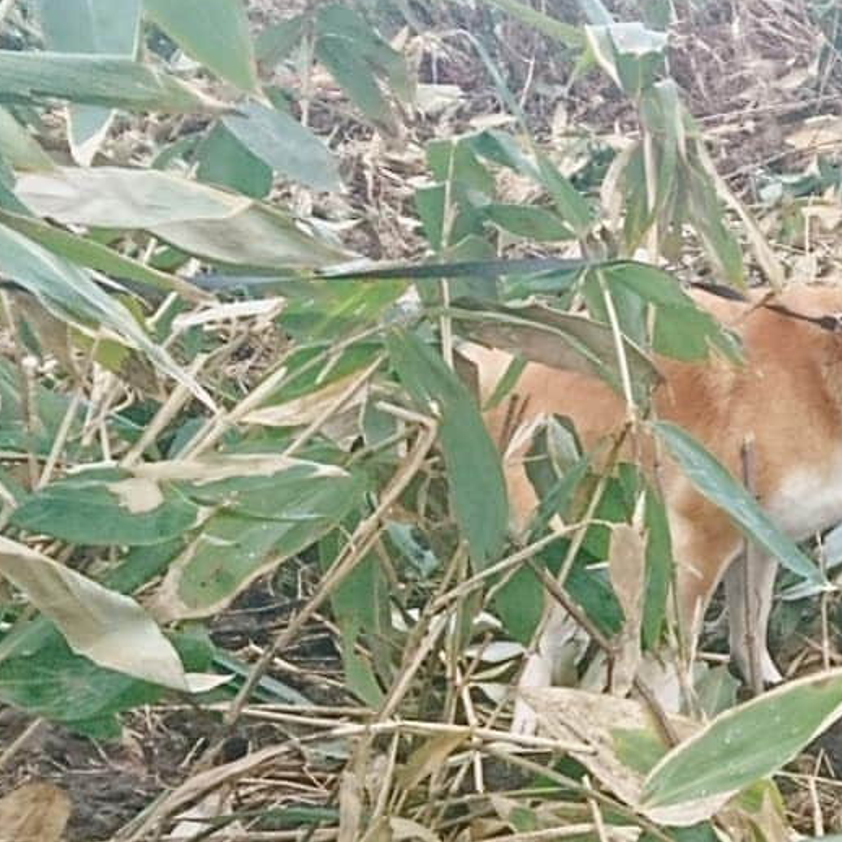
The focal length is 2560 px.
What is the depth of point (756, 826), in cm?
178.8
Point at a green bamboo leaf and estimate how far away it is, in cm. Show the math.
Position in the image: (174, 215)
Endpoints: (18, 179), (337, 251)
Apparent size = √((337 − 18)² + (251 − 179)²) = 327 px
True size ≈ 19.2 cm
Distance from the camera = focal length × true size ÷ apparent size = 2560 × 19.2 ÷ 327 = 150.3 cm
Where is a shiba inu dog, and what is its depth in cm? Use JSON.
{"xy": [802, 425], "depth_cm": 247.9}
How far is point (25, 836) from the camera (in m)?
1.783
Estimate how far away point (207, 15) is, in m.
1.543
